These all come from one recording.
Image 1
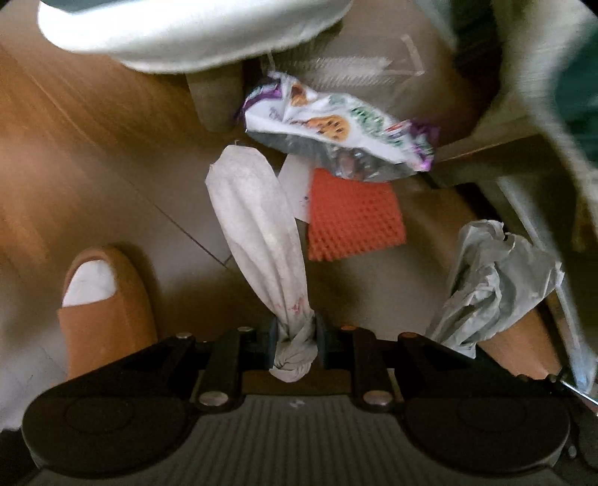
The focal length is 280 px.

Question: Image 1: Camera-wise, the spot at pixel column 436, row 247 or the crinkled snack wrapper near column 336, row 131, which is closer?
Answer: The crinkled snack wrapper near column 336, row 131.

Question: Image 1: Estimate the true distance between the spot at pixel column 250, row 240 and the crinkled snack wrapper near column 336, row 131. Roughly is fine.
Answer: 12cm.

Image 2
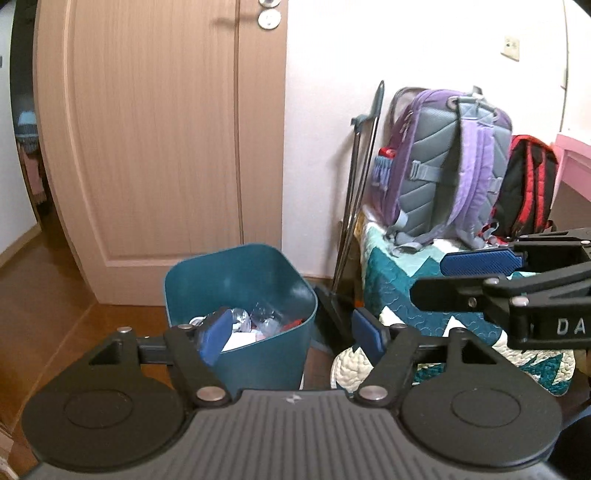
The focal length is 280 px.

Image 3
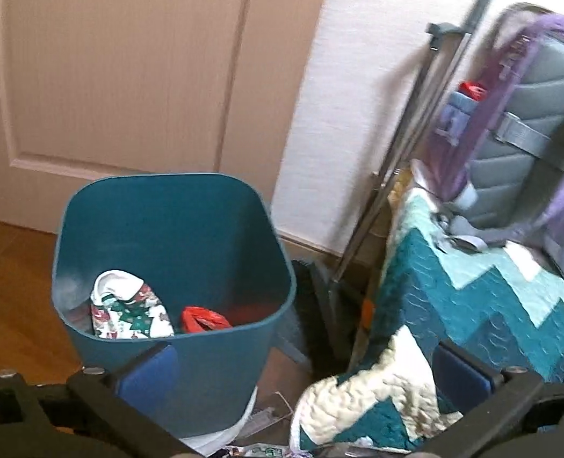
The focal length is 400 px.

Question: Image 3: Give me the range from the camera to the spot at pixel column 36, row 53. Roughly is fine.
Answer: 65cm.

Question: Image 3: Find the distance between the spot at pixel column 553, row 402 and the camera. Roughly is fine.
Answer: 7cm.

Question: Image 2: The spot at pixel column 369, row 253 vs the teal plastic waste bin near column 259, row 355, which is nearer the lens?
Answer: The teal plastic waste bin near column 259, row 355.

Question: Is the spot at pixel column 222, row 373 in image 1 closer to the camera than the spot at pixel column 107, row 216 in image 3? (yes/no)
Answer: Yes.

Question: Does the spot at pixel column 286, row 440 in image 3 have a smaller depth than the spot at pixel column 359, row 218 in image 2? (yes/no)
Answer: Yes.

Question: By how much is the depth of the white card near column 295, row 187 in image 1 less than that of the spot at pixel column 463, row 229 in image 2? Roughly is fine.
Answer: 38cm.

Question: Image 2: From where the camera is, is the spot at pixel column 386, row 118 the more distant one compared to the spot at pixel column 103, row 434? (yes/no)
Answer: Yes.

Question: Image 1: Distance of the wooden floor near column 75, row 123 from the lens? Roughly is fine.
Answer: 23cm.

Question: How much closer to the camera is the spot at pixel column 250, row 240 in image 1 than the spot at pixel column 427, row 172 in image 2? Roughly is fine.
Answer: 44cm.

